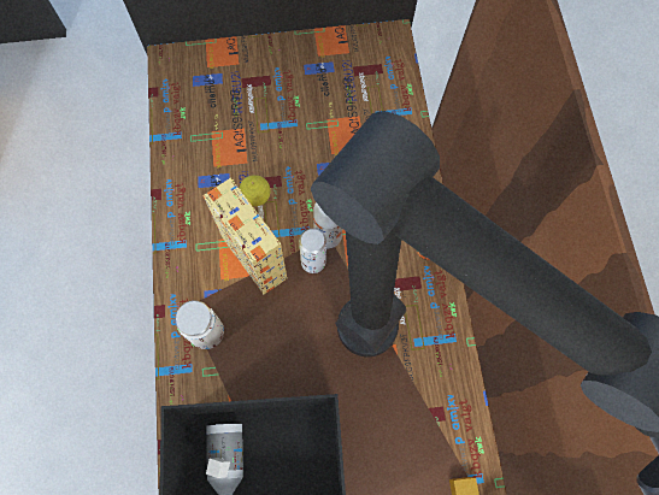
Could you estimate how far the bottle at <228, 451> is from the camera?
=> 101.9 cm.
Could you estimate how far point <92, 329> is from the camera?
=> 185.5 cm.
Could you estimate how far the box at <247, 235> is from the camera?
=> 100.3 cm.
